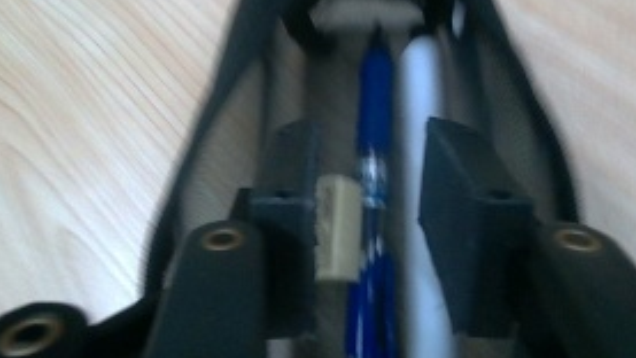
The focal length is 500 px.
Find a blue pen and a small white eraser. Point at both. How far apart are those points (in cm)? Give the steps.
Blue pen: at (370, 285), depth: about 15.9 cm
Small white eraser: at (336, 189), depth: about 16.6 cm
Offset across the image: about 3.2 cm
Depth offset = 16.6 - 15.9 = 0.7 cm
Total distance = sqrt(offset across the image^2 + depth offset^2) = sqrt(3.2^2 + 0.7^2) = 3.3 cm
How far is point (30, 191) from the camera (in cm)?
20.1
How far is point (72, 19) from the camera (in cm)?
23.1
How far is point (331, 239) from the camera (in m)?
0.160
